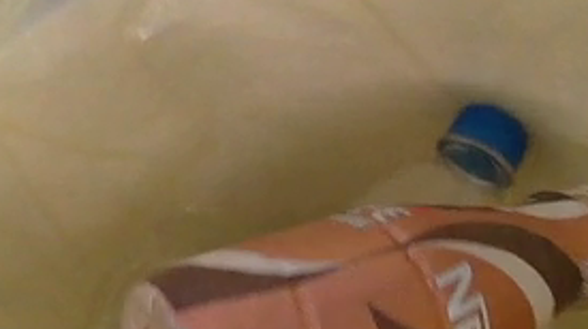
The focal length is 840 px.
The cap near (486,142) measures 1.1 in across.
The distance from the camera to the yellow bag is 11.3 in.
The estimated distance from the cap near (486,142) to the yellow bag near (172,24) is 4.7 in.
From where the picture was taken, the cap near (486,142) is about 12.1 in away.
